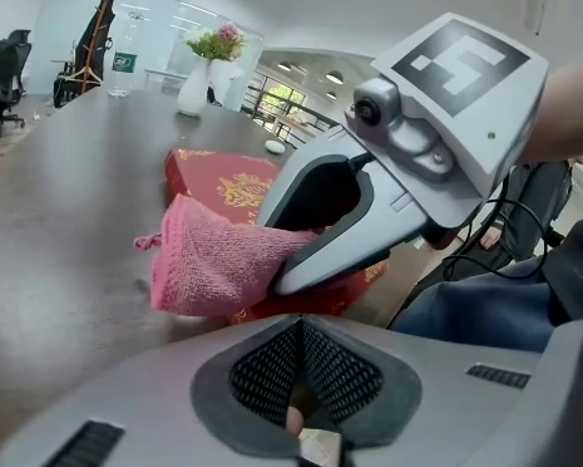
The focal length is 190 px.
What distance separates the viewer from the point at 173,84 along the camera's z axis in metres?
2.751

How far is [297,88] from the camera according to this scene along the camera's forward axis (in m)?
4.108

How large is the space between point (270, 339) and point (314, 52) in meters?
4.535

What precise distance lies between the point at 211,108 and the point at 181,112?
1.063 ft

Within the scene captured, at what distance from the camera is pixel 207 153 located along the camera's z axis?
243 mm

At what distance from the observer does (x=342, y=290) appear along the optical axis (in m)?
0.153

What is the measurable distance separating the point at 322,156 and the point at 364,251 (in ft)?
0.240

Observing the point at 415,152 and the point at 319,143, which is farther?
the point at 319,143

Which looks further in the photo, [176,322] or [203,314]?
[176,322]

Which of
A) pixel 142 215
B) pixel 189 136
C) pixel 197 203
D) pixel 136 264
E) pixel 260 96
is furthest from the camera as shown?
pixel 260 96

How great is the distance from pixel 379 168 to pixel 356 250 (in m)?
0.056

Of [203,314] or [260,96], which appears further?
[260,96]

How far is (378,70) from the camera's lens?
93 mm

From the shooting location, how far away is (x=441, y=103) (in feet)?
0.230

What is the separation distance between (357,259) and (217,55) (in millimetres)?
715

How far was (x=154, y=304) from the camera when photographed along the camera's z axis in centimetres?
9.0

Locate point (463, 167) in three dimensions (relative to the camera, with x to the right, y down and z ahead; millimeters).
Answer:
(104, -39, 85)

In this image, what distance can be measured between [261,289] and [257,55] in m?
5.672

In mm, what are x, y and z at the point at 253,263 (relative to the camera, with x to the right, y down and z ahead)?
(-22, 18, 112)

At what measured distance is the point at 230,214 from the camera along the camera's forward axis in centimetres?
17.5

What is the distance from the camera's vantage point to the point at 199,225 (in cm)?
10.6

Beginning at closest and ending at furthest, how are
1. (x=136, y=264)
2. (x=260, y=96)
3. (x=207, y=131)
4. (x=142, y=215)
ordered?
(x=136, y=264), (x=142, y=215), (x=207, y=131), (x=260, y=96)

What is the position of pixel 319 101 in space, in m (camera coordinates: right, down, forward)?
(0.677, -3.403, 4.168)
